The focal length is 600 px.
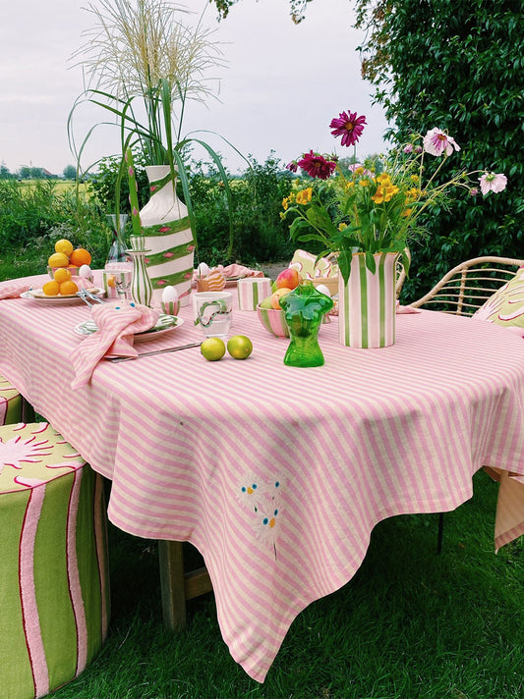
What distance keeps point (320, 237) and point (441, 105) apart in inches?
132

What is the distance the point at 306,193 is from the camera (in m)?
1.47

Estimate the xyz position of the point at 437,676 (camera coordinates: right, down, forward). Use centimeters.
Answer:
(47, 88, 160)

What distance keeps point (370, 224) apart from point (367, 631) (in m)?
1.18

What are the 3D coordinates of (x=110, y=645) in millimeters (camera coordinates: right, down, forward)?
(-428, 838, 1693)

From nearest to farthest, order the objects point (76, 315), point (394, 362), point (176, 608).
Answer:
point (394, 362)
point (176, 608)
point (76, 315)

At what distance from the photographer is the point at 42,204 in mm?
7305

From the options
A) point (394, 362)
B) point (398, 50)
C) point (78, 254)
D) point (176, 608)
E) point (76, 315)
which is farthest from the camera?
point (398, 50)

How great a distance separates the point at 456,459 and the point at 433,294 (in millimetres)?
1734

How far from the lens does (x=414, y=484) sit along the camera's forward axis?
1177 millimetres

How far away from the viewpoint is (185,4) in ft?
6.89

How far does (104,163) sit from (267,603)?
241 inches

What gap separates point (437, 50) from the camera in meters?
4.15

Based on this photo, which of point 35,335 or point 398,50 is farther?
point 398,50

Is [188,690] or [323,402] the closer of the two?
[323,402]

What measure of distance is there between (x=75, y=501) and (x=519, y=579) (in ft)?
4.95

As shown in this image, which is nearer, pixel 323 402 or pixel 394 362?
pixel 323 402

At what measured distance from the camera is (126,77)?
1964 millimetres

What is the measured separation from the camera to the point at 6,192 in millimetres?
7324

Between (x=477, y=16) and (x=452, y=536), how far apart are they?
134 inches

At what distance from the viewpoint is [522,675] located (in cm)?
161

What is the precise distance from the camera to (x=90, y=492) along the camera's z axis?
156 cm

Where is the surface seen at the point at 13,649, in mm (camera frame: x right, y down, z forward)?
(-593, 716, 1429)
